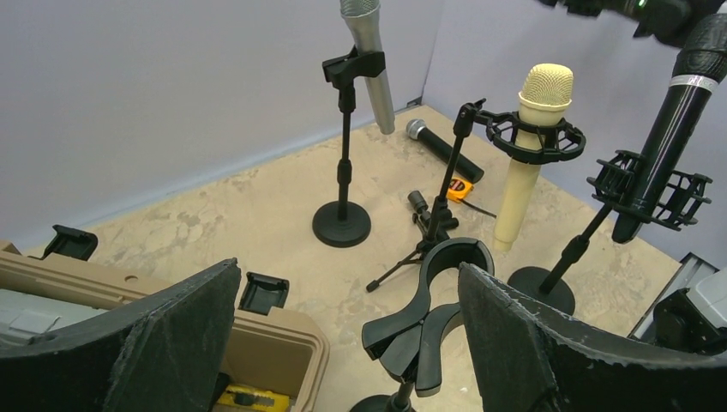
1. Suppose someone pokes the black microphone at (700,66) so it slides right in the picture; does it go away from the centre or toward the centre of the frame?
Away from the centre.
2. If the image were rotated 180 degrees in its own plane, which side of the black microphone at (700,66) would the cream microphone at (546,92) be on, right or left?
Right.
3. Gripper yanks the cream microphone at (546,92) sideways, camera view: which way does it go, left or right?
Left.
